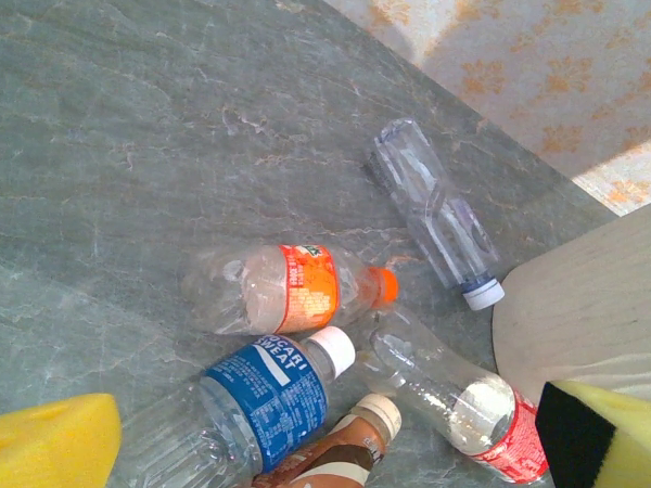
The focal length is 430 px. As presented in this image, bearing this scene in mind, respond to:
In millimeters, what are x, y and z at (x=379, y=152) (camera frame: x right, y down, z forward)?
(48, -81, 379)

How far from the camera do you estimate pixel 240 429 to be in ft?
0.678

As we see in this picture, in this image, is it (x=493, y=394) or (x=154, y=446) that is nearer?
(x=154, y=446)

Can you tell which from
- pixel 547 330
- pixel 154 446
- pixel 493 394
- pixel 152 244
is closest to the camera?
pixel 154 446

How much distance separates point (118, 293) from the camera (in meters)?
0.259

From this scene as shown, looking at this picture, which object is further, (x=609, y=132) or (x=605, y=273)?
(x=609, y=132)

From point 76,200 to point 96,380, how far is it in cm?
11.2

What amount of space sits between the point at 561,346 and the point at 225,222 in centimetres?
28.3

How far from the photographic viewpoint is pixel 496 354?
39.6cm

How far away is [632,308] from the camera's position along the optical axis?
0.981 feet

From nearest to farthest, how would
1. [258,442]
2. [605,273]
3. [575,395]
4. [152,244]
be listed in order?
[575,395], [258,442], [152,244], [605,273]

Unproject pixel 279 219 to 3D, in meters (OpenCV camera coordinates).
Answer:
(-0.036, -0.019, 0.337)

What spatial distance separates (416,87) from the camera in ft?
1.648

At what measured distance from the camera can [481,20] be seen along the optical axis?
1.508ft

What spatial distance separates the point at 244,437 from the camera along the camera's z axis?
207 mm

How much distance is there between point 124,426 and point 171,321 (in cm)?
6.5

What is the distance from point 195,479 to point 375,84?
410 millimetres

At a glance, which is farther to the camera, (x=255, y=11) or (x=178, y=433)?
(x=255, y=11)

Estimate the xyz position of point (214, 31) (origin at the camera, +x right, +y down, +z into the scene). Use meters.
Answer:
(-0.099, -0.189, 0.377)

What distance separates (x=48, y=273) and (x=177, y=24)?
0.779 ft

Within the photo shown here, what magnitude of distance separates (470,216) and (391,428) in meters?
0.192

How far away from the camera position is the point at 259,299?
24.3cm

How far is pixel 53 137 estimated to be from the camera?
27.4cm
